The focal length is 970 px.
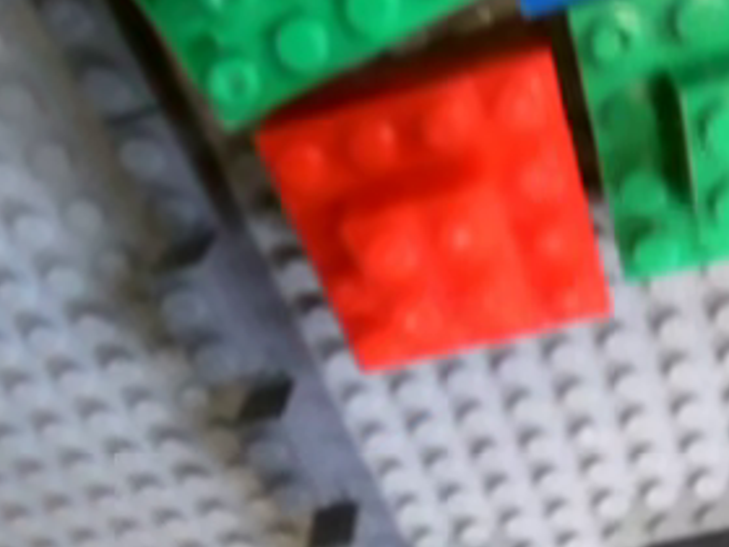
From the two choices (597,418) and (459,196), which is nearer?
(459,196)

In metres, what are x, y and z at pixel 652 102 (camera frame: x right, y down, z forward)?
(0.027, -0.016, 0.096)

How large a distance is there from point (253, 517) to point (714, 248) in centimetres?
8.9

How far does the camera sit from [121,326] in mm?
139

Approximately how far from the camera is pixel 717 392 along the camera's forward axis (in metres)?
0.14

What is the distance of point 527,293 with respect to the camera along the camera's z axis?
0.10m

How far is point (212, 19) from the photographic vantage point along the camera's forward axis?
0.313ft

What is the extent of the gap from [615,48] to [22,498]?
0.379 feet

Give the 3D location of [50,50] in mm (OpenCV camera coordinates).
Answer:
(-35, -24, 122)

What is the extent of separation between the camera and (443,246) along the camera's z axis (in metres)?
0.10

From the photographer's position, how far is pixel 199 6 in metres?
0.10

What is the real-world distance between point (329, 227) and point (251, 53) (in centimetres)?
1.8

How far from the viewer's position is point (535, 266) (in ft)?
0.34

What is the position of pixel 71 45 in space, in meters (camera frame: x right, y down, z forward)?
(-0.030, -0.022, 0.110)

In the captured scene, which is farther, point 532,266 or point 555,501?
point 555,501

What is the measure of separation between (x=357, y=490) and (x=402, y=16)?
0.232 feet

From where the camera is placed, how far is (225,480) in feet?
0.50

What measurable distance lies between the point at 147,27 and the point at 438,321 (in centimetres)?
4.6

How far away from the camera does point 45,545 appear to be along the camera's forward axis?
0.16 meters

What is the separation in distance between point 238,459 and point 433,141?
0.232ft

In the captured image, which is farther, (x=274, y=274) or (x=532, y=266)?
(x=274, y=274)
